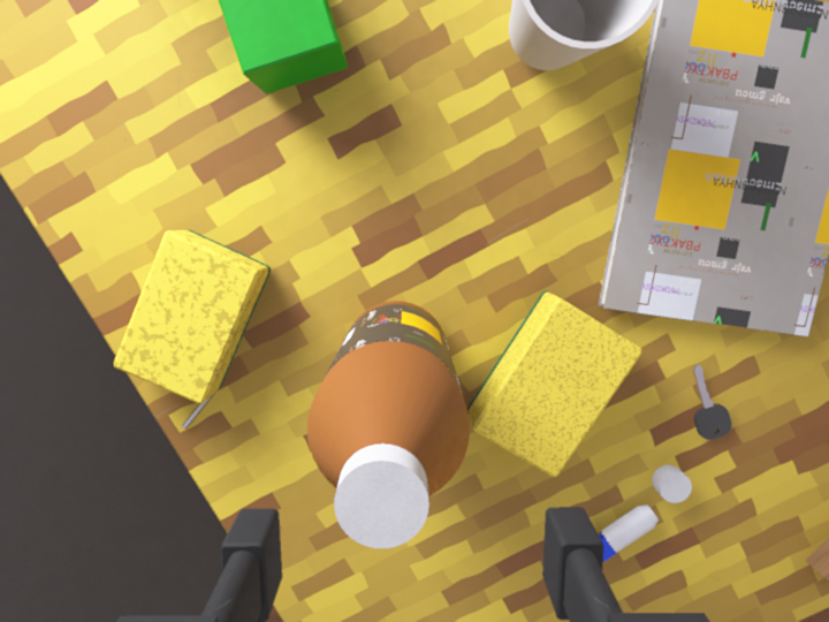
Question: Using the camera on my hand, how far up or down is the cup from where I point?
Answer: Up by 18.0cm.

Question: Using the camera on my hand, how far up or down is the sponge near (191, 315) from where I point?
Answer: Up by 0.7cm.

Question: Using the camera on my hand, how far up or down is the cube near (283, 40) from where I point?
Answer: Up by 15.9cm.

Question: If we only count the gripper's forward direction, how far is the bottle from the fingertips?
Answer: 7.8cm.

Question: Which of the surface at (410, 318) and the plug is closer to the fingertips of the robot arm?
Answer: The surface at (410, 318).

